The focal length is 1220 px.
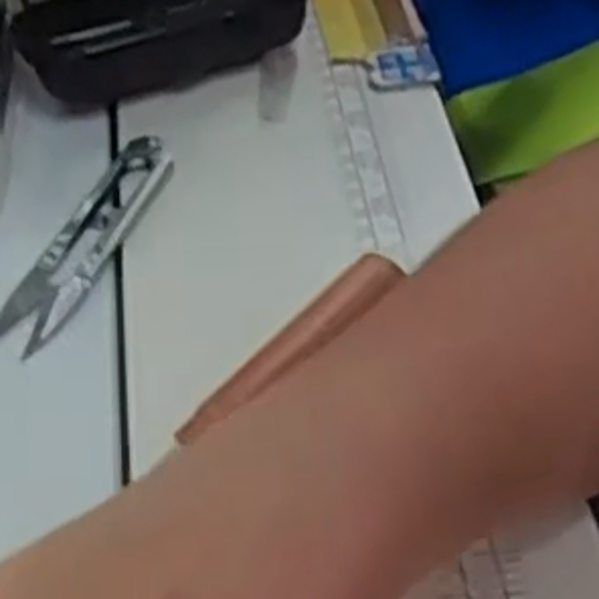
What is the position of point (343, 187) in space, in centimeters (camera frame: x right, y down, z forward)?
(1.5, -3.9, 42.4)

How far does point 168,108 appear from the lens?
0.460 metres

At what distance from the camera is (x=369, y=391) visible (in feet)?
0.865

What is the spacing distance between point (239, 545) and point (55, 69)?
0.287 m

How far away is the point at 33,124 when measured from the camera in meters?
0.453

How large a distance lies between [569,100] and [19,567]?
20.84 inches

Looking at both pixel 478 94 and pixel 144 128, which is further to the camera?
pixel 478 94

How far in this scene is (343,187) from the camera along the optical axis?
42.4cm

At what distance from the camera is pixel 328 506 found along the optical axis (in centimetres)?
23.9

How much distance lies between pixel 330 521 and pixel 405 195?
284mm

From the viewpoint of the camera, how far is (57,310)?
1.263 ft

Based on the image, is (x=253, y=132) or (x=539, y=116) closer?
(x=253, y=132)

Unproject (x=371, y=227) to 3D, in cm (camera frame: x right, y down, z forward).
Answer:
(2.4, -2.4, 40.6)

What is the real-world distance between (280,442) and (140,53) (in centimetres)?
27.0

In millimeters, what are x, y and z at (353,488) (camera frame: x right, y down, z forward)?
(11, 38, 243)

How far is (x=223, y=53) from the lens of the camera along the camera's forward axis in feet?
1.600

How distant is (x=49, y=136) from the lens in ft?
1.488

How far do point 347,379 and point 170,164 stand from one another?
0.185 metres

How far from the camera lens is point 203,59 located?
486 mm

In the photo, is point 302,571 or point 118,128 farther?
point 118,128

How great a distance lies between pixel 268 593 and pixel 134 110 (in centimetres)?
27.0

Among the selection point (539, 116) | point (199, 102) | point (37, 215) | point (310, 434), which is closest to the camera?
point (310, 434)

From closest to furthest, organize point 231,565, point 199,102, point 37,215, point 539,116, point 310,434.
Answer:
point 231,565 < point 310,434 < point 37,215 < point 199,102 < point 539,116
